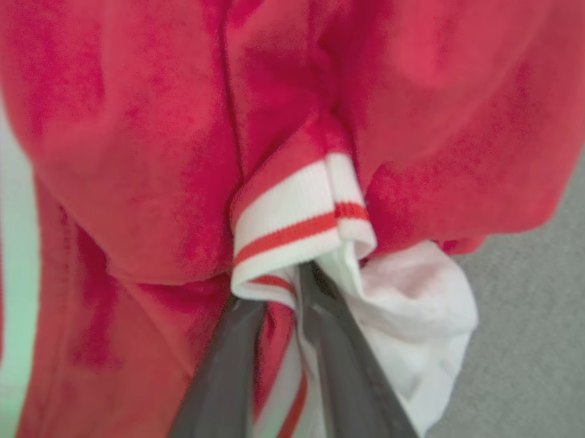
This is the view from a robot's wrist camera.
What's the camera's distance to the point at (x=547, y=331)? 5.1 in
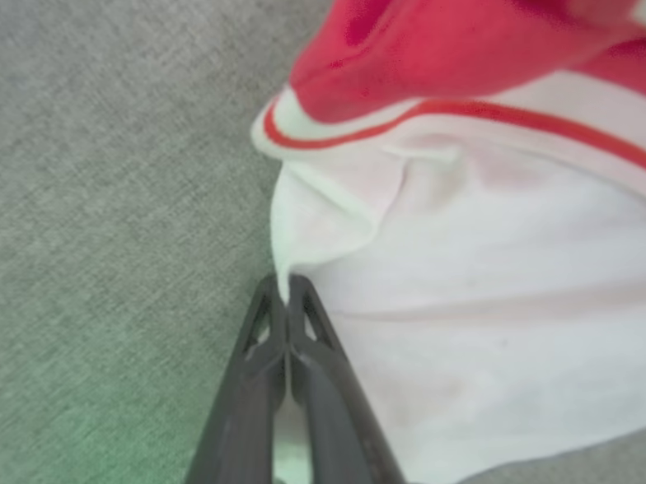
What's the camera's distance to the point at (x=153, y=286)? 3.8 in
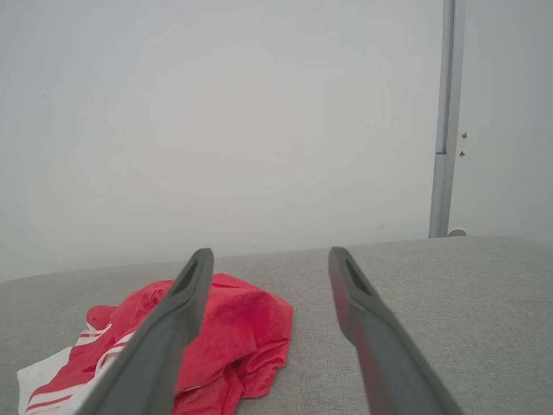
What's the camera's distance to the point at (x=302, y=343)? 11.8 in
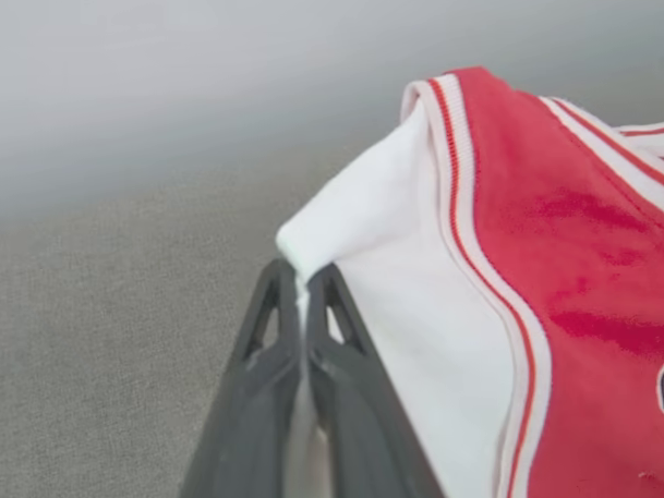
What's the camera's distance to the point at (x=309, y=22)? 18.6 in
